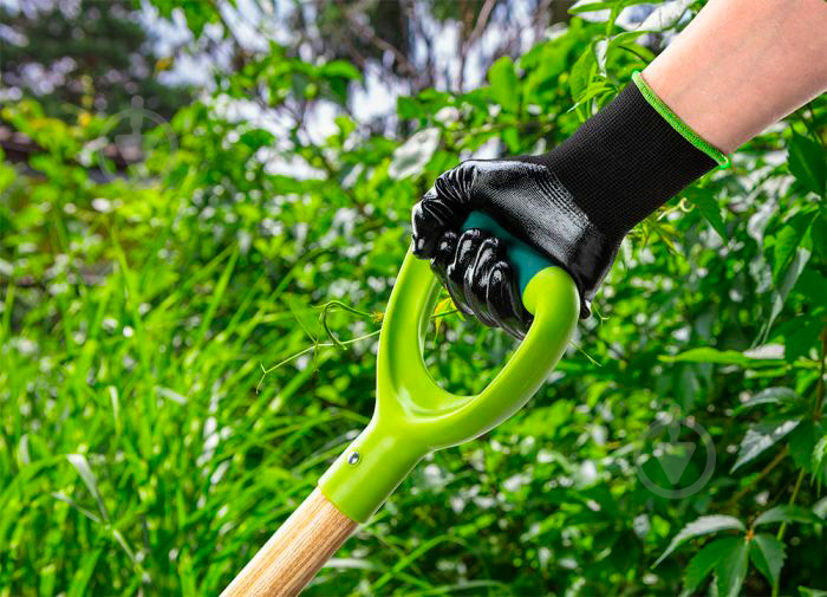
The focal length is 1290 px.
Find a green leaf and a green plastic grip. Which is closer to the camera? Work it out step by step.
Green leaf: at (721, 358), depth: about 103.1 cm
Green plastic grip: at (432, 406), depth: about 80.8 cm
Compare the depths: 80.8 < 103.1
Closer: green plastic grip
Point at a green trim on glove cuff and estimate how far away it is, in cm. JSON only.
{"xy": [678, 122], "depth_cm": 75.0}
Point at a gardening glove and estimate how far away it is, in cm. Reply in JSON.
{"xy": [559, 203], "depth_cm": 77.4}
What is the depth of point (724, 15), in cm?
72.3
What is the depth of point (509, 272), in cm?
76.6
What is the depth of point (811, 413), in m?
1.02
